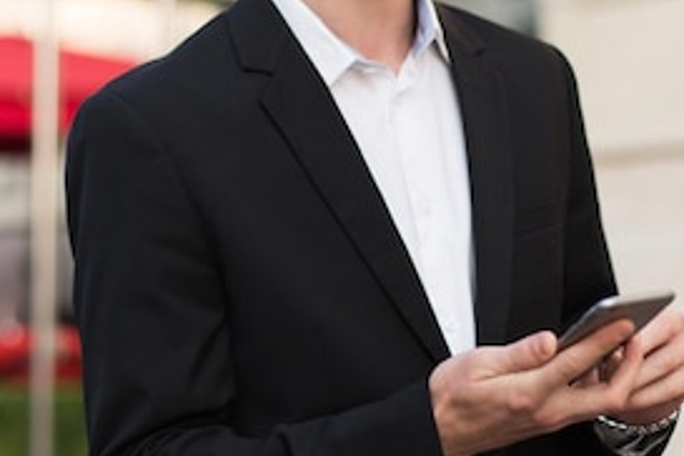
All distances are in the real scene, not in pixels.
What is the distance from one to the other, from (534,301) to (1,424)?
263 inches

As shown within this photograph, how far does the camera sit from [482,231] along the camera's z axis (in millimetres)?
2266

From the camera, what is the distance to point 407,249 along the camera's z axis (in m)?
2.20

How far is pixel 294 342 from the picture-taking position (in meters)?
2.18

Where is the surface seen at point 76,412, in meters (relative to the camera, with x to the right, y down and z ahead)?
(-1.08, 0.75, 8.72)

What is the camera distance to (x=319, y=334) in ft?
7.13

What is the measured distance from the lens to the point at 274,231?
2.19 meters

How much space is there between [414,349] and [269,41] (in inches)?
15.3

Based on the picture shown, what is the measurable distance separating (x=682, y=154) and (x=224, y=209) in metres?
7.03

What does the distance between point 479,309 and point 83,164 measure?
0.45m

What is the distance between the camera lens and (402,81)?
2.39m

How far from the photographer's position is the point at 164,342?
2142mm

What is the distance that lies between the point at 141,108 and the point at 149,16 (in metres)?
11.9

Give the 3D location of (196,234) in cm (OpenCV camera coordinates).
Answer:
(-15, 1, 218)

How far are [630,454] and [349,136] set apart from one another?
479mm

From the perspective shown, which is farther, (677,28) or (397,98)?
(677,28)

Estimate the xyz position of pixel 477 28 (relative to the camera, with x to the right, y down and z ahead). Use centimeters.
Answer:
(16, -24, 250)

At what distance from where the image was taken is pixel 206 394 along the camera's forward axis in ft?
7.03

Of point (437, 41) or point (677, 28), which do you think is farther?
point (677, 28)

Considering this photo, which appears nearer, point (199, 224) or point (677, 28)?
point (199, 224)

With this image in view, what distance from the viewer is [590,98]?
956 centimetres
